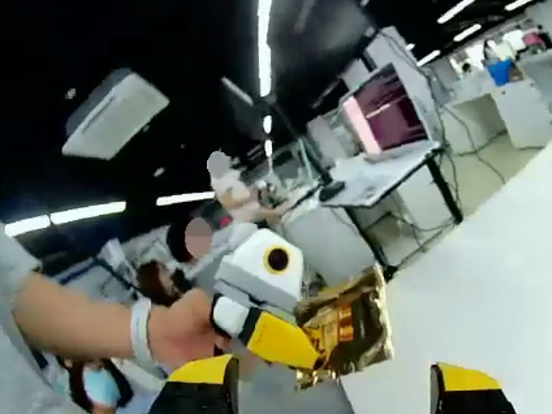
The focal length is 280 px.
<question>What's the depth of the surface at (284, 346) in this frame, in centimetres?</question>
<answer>13.5 centimetres</answer>
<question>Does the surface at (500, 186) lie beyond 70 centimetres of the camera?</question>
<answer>yes</answer>
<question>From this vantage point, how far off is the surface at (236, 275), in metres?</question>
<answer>0.234 metres</answer>
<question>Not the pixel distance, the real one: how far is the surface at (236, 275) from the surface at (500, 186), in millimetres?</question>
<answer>2461 millimetres</answer>
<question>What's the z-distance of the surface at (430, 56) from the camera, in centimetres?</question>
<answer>413.4 centimetres</answer>
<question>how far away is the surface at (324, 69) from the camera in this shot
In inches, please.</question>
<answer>27.9 inches</answer>
